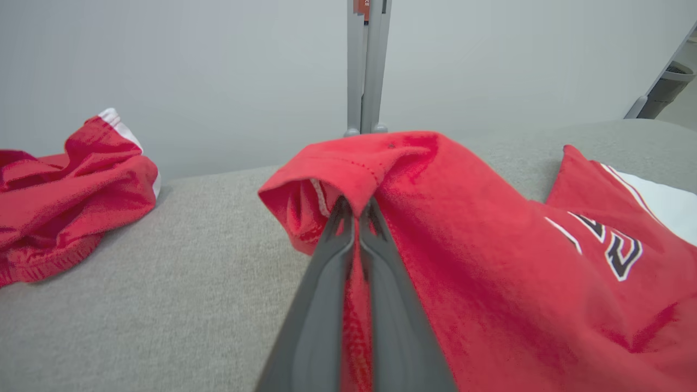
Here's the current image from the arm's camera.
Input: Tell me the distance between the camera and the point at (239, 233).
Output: 22.9 centimetres
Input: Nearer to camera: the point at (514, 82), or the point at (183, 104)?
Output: the point at (183, 104)
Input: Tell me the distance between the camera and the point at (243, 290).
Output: 19.1 centimetres
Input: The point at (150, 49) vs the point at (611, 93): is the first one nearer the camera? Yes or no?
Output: yes
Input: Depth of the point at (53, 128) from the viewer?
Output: 43.2 centimetres
